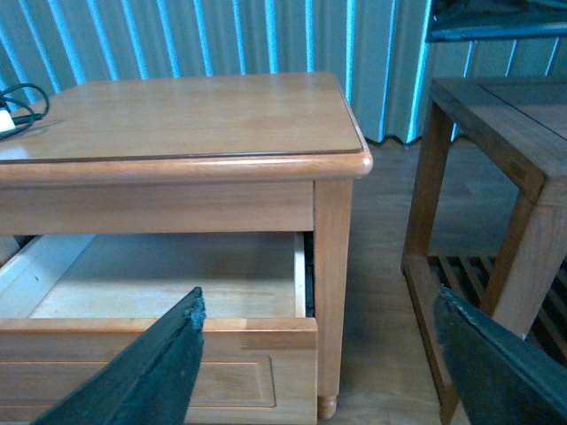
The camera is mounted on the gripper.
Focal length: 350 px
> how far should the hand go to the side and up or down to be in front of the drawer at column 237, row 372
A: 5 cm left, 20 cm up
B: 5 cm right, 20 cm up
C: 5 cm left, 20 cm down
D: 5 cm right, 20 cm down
C
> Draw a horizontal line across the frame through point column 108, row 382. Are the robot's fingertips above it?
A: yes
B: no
A
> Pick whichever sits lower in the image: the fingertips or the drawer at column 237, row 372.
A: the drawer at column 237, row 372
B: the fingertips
A
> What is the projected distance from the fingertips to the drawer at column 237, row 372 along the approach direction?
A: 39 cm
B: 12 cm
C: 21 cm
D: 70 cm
B
